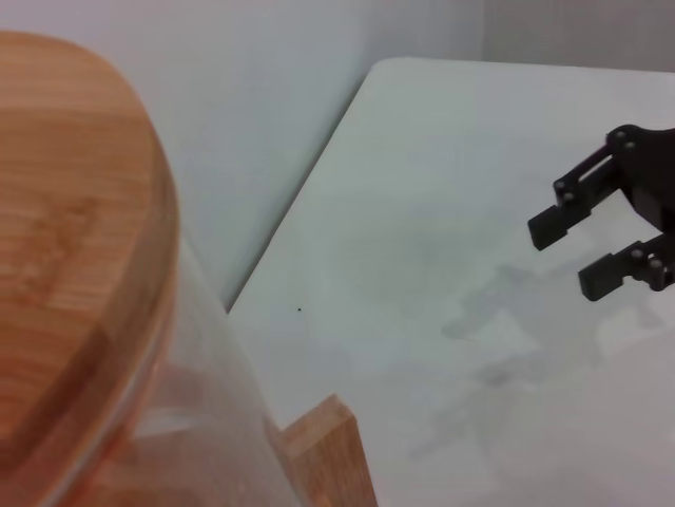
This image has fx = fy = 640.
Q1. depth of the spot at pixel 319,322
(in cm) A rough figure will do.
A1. About 47 cm

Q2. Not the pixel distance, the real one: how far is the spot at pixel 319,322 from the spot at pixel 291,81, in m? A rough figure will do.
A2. About 0.21 m

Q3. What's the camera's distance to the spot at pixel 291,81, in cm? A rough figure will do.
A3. About 54 cm

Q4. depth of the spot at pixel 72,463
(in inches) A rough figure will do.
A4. About 4 in

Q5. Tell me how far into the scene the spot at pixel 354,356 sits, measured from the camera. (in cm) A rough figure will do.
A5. About 44 cm

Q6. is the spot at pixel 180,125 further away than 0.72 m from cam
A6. No

